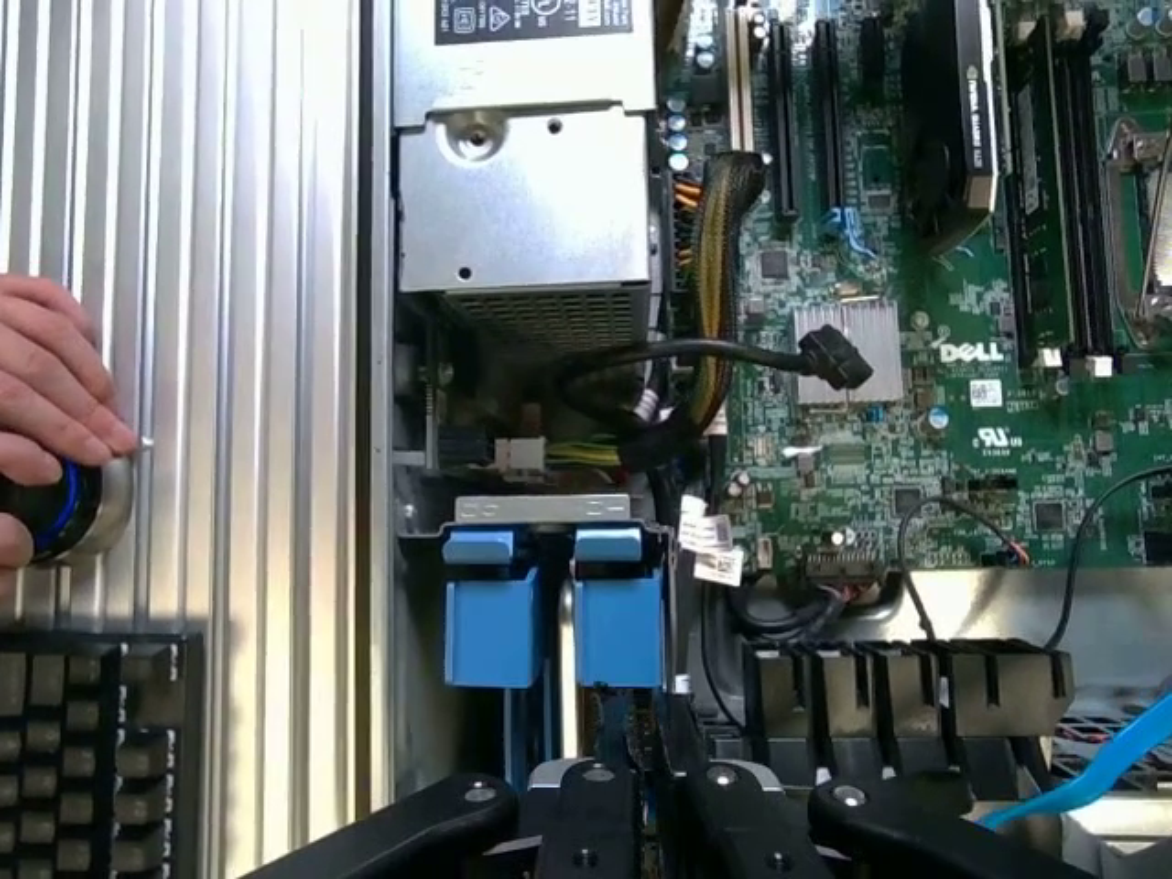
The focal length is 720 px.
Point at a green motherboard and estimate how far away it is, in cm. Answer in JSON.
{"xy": [1028, 440], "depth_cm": 30.7}
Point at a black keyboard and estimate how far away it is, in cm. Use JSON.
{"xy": [99, 709], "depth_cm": 31.2}
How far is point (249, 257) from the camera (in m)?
0.365
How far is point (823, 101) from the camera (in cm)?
31.7
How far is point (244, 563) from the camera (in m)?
0.350
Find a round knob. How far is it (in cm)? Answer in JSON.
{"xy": [75, 517], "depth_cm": 33.3}
